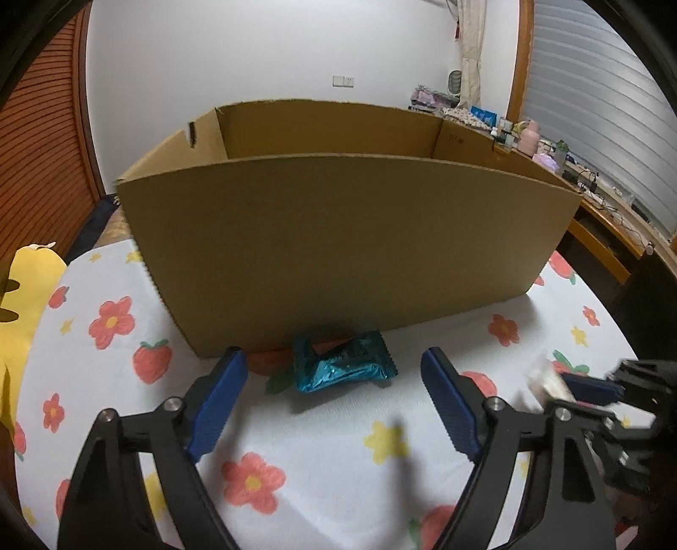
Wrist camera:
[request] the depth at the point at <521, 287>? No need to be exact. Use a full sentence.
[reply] In this image, the depth of the point at <521, 287> is roughly 20 centimetres.
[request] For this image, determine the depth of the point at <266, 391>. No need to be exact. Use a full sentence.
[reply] The point at <266, 391> is at a depth of 14 centimetres.
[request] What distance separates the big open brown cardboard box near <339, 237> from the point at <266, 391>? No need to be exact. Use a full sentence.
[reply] In the real scene, the big open brown cardboard box near <339, 237> and the point at <266, 391> are separated by 10 centimetres, point to point.
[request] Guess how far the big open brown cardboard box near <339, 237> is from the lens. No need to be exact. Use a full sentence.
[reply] Along the camera's viewing axis, the big open brown cardboard box near <339, 237> is 11 centimetres out.
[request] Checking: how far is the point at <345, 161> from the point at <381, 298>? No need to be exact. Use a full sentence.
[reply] The 3D distance between the point at <345, 161> and the point at <381, 298> comes to 8 centimetres.
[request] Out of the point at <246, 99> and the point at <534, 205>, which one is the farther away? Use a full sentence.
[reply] Depth comparison of the point at <246, 99> and the point at <534, 205>: the farther is the point at <246, 99>.
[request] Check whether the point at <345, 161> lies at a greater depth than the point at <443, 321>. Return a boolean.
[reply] false
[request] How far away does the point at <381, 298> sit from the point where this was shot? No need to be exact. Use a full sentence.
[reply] The point at <381, 298> lies at roughly 15 centimetres from the camera.
